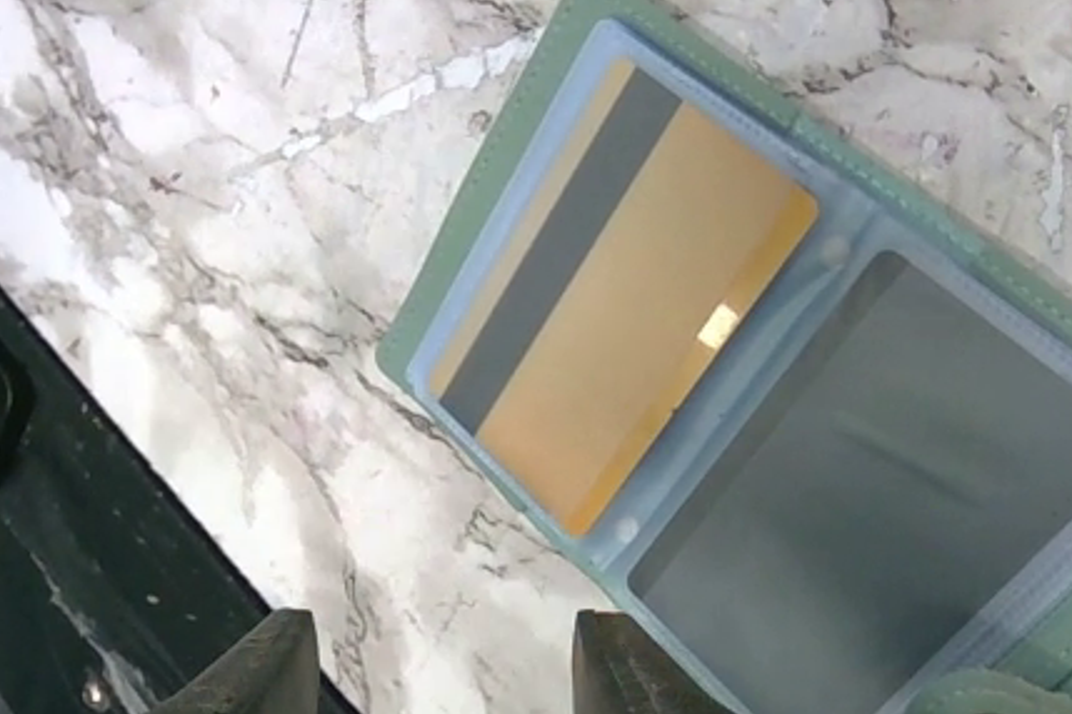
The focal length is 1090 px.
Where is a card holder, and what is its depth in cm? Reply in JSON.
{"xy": [860, 463], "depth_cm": 19.7}
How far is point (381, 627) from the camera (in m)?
0.29
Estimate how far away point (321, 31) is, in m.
0.28
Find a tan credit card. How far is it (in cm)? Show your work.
Pixel: (663, 228)
Edge pixels: (488, 451), (724, 128)
Size in the image = √((724 − 488)² + (451 − 128)²) = 400 px
Real size ≈ 8.5 cm
Depth = focal length × real size ÷ size in the image = 1090 × 8.5 ÷ 400 = 23.2 cm
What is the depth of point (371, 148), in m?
0.27
